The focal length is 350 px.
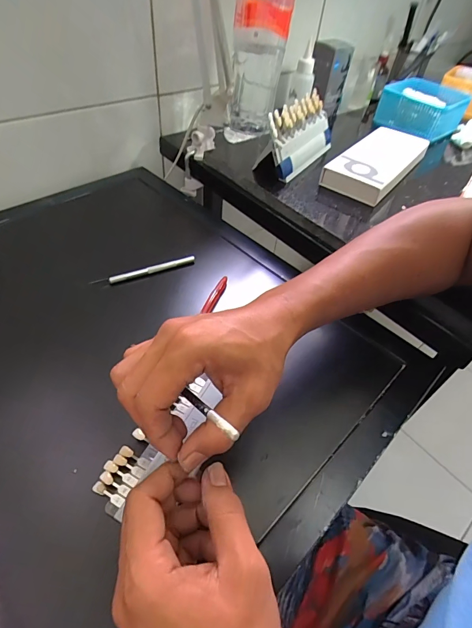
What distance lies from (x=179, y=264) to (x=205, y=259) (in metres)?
0.093

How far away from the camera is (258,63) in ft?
1.802

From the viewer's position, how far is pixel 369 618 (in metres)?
0.338

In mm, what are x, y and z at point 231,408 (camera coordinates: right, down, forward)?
(-3, 64, 240)

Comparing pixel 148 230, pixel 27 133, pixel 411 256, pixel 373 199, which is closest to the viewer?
pixel 411 256

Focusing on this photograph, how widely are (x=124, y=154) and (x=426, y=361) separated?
1.988 feet

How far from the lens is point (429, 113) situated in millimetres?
626

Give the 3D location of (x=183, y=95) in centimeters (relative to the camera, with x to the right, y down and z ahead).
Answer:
(-10.1, -41.7, 67.0)

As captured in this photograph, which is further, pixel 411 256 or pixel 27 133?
pixel 27 133

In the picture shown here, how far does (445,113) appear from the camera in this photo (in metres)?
0.616

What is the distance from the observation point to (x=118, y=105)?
0.589 meters

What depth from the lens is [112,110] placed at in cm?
59.5

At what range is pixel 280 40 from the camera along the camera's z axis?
0.540 metres

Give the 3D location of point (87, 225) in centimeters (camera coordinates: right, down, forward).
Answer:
(-23.2, -13.8, 54.8)

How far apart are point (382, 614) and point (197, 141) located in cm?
64.7

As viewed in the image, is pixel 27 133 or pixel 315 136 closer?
pixel 315 136

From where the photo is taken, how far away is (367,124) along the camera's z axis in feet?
2.785

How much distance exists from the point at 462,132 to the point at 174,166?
1.751 ft

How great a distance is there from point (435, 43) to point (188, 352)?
3.240 ft

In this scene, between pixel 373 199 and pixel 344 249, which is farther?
pixel 373 199

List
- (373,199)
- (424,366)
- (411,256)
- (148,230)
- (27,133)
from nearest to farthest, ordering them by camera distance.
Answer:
(411,256), (424,366), (373,199), (148,230), (27,133)

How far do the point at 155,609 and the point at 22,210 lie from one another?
0.552 metres

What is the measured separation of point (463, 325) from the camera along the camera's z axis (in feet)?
1.203
